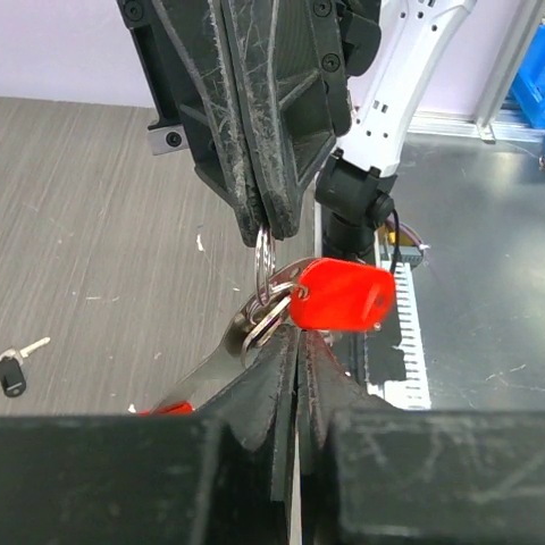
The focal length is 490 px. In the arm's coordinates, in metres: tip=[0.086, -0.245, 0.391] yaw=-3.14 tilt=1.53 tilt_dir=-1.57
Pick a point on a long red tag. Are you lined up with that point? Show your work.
Long red tag: pixel (341, 298)
Going straight down, the gripper lands at: (294, 334)
Offset right in the image ≈ 0.012 m
Offset up in the image ≈ -0.001 m
Image right, in the arm's axes = (cos(yaw), sin(yaw)) = (cos(-3.14), sin(-3.14)) = (-1.000, -0.002)
Image up, in the arm's axes = (-sin(yaw), cos(yaw)) = (0.002, -1.000)
Move = offset right × image right + offset up × image up = 0.012 × (-1.000, -0.002) + (-0.001) × (0.002, -1.000) = (-0.012, 0.001) m
Target = tip + move = (0.086, -0.245) + (-0.012, 0.001) = (0.074, -0.244) m
Distance to move = √((-0.012)² + 0.001²) = 0.012 m
Lined up (within 0.02 m)? 0.012 < 0.02, so yes
